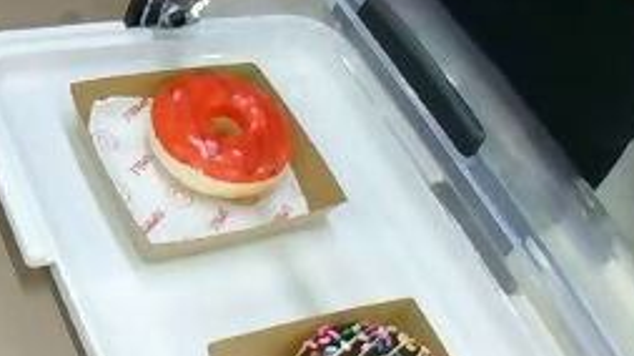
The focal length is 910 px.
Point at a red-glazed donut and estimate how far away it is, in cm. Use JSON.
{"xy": [221, 139], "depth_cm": 56.6}
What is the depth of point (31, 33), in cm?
58.2
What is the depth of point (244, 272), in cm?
54.1
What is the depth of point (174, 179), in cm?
55.4
